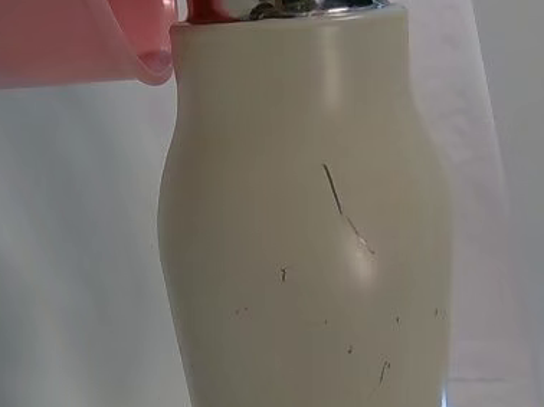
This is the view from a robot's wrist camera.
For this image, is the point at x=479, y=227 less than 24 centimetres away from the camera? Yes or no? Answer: no
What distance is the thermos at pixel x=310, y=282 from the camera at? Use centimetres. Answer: 10.6 centimetres
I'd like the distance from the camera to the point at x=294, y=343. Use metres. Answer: 0.111 metres
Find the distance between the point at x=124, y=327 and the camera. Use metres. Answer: 0.295 metres
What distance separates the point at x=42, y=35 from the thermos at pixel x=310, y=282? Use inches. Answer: 2.5 inches
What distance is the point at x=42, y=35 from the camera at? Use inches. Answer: 3.8 inches
